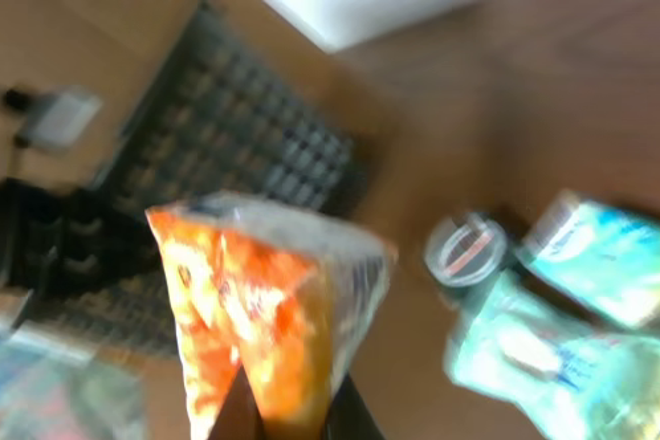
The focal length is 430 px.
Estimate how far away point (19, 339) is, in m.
0.890
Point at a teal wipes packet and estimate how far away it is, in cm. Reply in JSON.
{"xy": [616, 259], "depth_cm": 23.3}
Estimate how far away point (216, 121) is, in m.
0.437
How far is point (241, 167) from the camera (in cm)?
45.9
